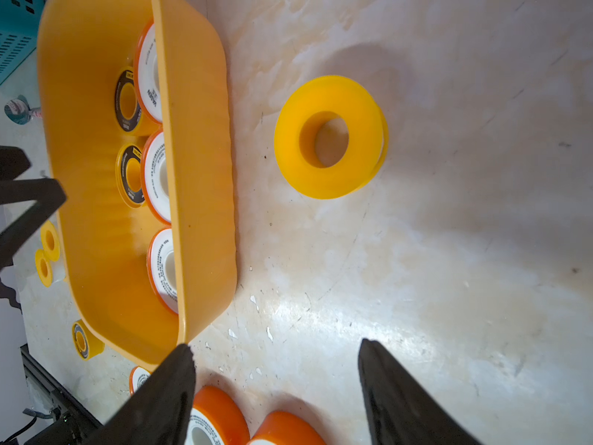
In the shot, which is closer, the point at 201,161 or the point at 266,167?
the point at 201,161

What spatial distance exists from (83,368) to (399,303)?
20.38 inches

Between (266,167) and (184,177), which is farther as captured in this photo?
(266,167)

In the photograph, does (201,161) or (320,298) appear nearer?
(201,161)

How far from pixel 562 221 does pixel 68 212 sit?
0.33m

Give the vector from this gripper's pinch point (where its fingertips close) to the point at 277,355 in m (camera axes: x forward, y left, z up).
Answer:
(0.103, 0.009, -0.050)

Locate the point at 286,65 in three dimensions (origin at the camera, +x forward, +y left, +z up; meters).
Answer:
(0.160, 0.007, 0.095)

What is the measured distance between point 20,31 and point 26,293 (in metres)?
0.48

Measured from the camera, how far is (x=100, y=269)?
230 mm

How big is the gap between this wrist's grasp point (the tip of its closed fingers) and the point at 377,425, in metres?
0.04

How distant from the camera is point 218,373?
23.6cm

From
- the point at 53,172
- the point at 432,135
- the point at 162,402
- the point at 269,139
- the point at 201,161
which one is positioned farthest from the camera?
the point at 53,172

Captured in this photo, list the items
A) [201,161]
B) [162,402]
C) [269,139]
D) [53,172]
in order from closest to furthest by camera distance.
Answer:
[162,402], [201,161], [269,139], [53,172]

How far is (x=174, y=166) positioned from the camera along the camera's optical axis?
0.13 m

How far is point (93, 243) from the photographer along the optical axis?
0.738 feet

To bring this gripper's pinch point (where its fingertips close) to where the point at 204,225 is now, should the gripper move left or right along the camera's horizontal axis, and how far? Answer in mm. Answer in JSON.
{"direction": "left", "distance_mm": 53}

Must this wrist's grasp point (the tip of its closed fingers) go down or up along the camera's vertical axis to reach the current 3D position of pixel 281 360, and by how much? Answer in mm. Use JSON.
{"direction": "down", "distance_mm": 53}

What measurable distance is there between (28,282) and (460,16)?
2.454ft

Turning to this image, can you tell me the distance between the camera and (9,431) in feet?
1.88

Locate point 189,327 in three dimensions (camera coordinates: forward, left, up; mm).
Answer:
(151, 66, -60)

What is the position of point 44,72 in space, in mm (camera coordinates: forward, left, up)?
(185, 205, 114)

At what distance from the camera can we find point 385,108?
139 mm

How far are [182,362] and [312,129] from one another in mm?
124

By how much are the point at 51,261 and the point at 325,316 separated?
41.5 centimetres

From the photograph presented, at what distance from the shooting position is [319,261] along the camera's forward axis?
0.17m

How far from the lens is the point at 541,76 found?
0.368ft

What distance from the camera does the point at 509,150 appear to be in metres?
0.12
